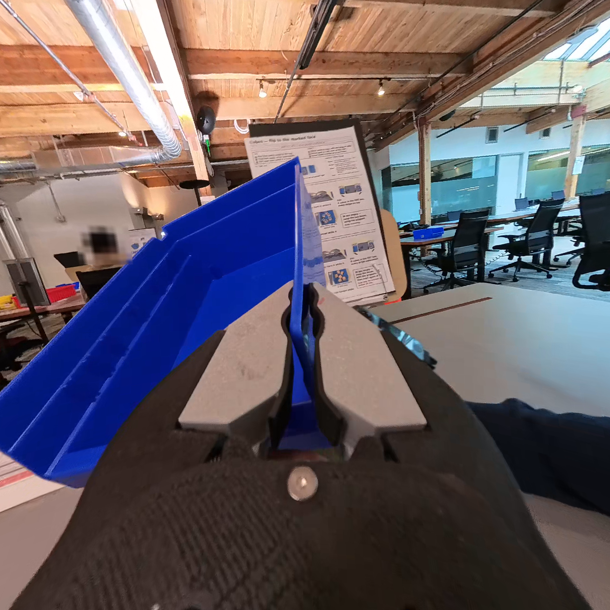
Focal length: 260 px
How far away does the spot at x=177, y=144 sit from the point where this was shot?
Approximately 418.2 centimetres.
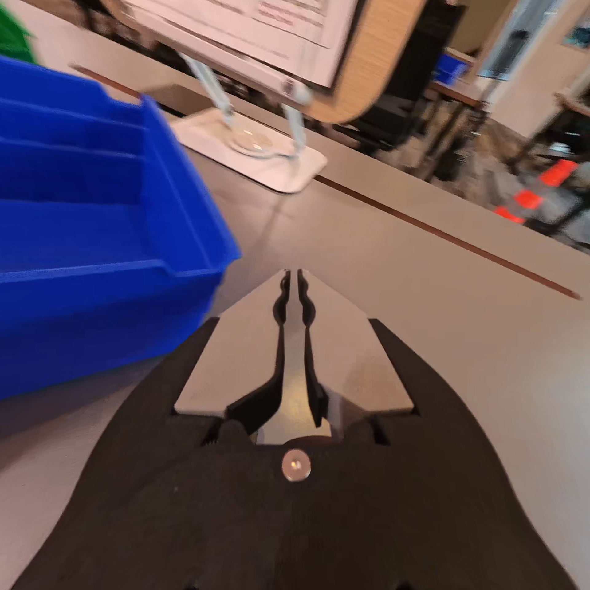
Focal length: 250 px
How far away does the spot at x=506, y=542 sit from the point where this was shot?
Approximately 4.1 centimetres.
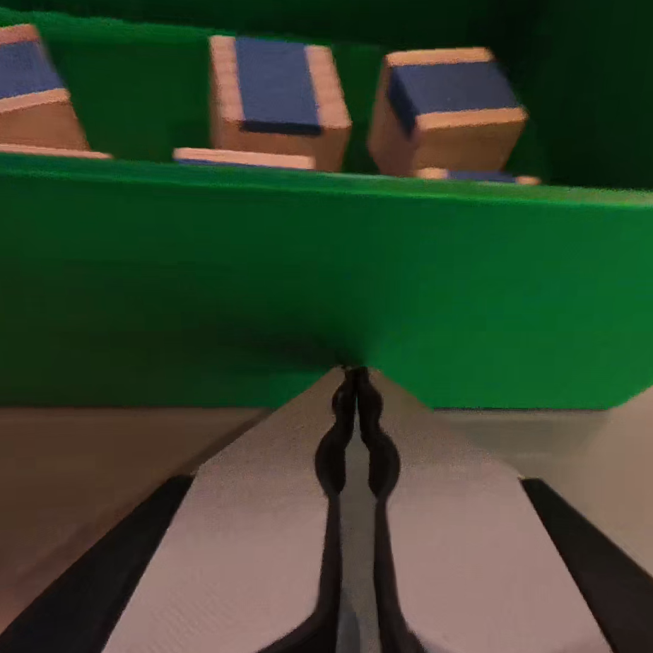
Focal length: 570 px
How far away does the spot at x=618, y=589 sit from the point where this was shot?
Approximately 6.9 centimetres.
